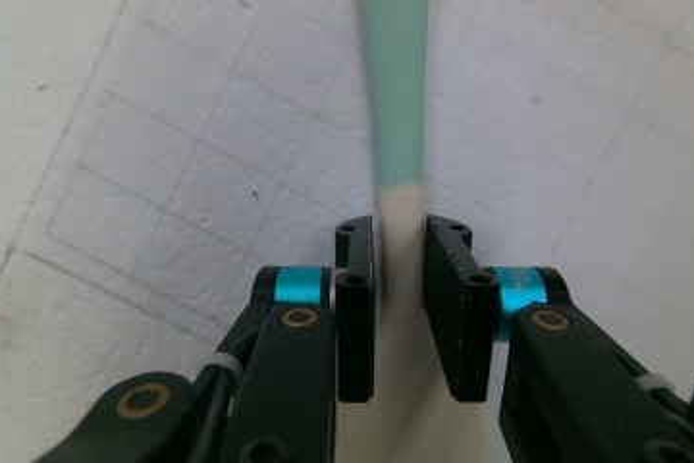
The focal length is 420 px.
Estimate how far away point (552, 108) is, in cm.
10.8
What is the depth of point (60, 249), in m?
0.11
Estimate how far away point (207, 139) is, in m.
0.11
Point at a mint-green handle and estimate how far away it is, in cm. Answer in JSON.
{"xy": [401, 60], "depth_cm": 10.4}
